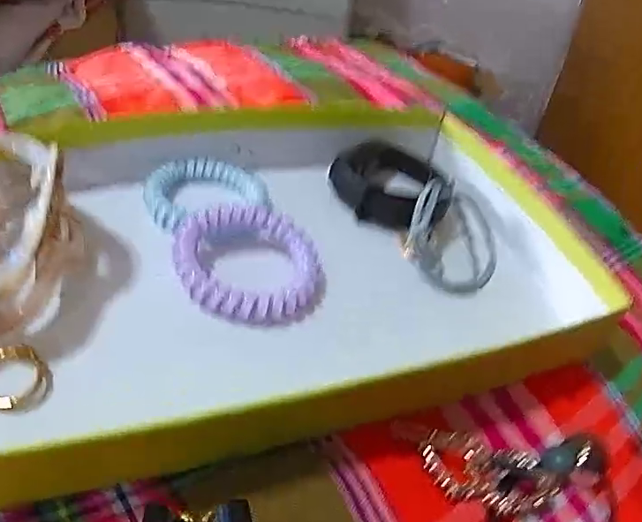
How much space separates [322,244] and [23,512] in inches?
6.08

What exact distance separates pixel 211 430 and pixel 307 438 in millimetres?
40

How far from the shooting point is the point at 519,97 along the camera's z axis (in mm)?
1388

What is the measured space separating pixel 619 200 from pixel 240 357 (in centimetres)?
107.5

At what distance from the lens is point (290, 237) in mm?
209

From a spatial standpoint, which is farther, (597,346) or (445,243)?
(445,243)

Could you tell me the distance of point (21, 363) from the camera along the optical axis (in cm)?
14.9

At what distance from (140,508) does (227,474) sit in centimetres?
2.6

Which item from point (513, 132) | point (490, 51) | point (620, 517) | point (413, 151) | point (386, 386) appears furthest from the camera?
point (490, 51)

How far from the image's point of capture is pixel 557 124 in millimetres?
1317

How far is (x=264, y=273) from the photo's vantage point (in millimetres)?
206

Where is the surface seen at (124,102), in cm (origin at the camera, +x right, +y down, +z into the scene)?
(-10.5, -9.4, 28.4)

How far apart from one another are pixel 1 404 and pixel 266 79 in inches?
10.63

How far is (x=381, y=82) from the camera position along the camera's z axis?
399 mm

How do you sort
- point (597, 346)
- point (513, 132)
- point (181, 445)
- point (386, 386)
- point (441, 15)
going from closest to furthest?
point (181, 445) < point (386, 386) < point (597, 346) < point (513, 132) < point (441, 15)

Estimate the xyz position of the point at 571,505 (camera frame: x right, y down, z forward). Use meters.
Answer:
(0.094, 0.079, 0.166)

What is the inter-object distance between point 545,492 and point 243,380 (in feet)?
0.36

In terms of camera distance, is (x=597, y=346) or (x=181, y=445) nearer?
(x=181, y=445)

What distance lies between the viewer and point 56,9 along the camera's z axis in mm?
646

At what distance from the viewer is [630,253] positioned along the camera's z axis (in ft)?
1.04

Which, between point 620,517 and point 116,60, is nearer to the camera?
point 620,517

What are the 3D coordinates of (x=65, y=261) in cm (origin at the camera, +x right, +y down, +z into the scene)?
(-8.6, -0.2, 17.2)

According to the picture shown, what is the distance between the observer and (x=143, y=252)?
20.0cm
